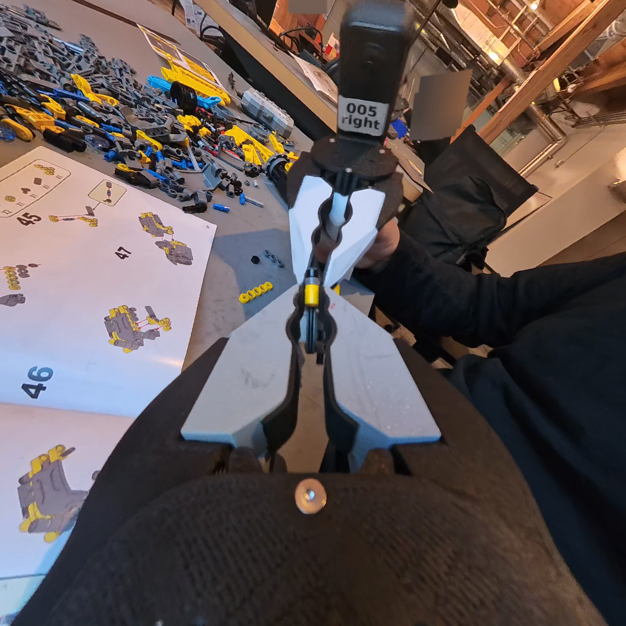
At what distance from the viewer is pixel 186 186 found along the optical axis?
254mm

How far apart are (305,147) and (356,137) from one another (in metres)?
0.425

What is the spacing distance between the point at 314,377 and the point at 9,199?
21.8 centimetres

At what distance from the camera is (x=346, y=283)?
330 millimetres

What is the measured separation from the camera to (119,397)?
0.400 feet

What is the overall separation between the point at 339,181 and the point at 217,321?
149 millimetres

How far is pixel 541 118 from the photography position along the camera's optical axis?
4.779 m

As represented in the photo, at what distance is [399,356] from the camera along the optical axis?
88 millimetres

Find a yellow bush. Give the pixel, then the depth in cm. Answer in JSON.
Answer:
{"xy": [311, 294], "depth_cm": 13.4}

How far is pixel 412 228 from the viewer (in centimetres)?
107.6

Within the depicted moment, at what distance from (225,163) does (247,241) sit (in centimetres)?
14.8

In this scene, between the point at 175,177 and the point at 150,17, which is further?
the point at 150,17

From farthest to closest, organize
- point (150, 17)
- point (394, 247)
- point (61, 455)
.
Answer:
point (150, 17)
point (394, 247)
point (61, 455)

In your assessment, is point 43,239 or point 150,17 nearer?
point 43,239

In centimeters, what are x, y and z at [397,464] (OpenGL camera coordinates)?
(2.0, -3.5, -6.0)

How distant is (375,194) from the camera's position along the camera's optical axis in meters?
0.204

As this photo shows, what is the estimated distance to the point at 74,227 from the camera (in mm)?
163

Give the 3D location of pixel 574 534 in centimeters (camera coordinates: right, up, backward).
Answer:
(16.0, -13.5, -16.0)
